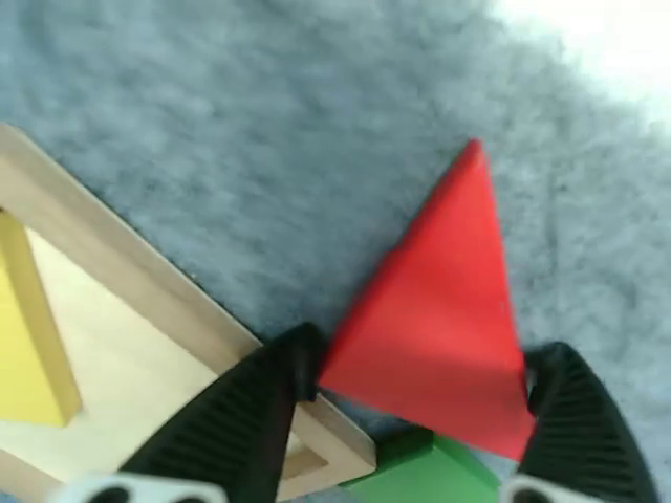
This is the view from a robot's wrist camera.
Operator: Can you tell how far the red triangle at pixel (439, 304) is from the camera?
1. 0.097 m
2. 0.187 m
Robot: 1
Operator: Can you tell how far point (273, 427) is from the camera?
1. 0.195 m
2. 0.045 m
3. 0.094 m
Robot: 3
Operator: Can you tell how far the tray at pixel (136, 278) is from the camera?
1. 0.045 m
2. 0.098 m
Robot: 2
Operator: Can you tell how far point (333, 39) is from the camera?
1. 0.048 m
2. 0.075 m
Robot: 2
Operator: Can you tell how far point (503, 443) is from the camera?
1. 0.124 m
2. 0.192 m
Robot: 1
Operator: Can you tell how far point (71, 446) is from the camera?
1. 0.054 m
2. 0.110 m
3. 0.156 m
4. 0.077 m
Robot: 3
